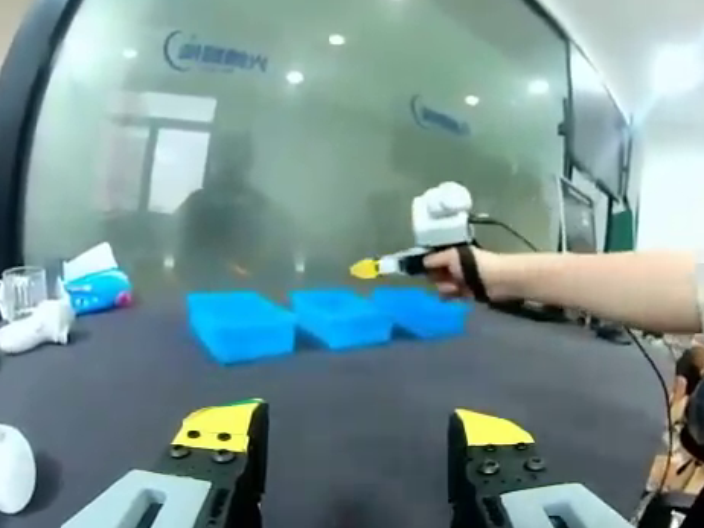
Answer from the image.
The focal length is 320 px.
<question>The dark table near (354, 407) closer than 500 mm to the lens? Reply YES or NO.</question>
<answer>YES.</answer>
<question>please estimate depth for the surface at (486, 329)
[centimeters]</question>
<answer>About 65.3 cm.</answer>
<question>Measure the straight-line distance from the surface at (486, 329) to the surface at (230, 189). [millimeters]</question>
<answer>That's roughly 619 mm.</answer>
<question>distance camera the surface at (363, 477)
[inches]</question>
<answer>I'd say 8.2 in.</answer>
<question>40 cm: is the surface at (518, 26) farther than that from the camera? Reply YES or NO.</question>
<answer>YES.</answer>
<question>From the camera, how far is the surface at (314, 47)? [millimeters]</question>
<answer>It's roughly 654 mm from the lens.</answer>
